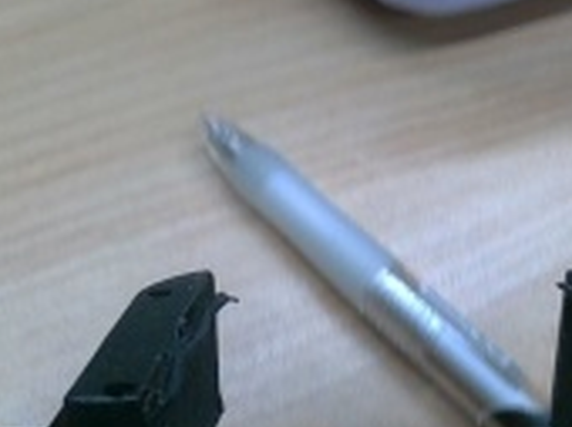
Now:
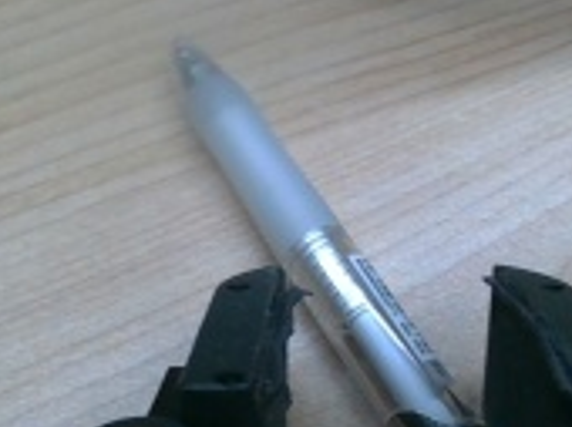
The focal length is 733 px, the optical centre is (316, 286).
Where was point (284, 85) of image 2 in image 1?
[332, 139]
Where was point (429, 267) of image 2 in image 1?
[463, 306]
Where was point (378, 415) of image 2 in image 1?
moved
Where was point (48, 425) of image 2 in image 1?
out of view
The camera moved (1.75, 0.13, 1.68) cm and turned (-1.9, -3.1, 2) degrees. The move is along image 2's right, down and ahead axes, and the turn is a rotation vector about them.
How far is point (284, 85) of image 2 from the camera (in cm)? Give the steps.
Match in image 1: (332, 139)
Lens distortion: small
Corrected for the turn = (332, 139) rotated by (1.9, 3.1, -2) degrees = (366, 112)
Parallax in x = 366 - 284 = 82 px
Pixels from centre = 366 - 316 = 50 px
Depth = (focal length * move right - pixels from centre * move ahead) / parallax = (733 * 1.75 - 50 * 1.68) / 82 = (1282.75 - 84) / 82 = 1198.75 / 82 = 14.6 cm
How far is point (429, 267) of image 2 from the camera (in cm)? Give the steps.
Match in image 1: (463, 306)
Lens distortion: small
Corrected for the turn = (463, 306) rotated by (1.9, 3.1, -2) degrees = (505, 276)
Parallax in x = 505 - 429 = 76 px
Pixels from centre = 505 - 316 = 189 px
Depth = (focal length * move right - pixels from centre * move ahead) / parallax = (733 * 1.75 - 189 * 1.68) / 76 = (1282.75 - 317.52) / 76 = 965.23 / 76 = 12.7 cm
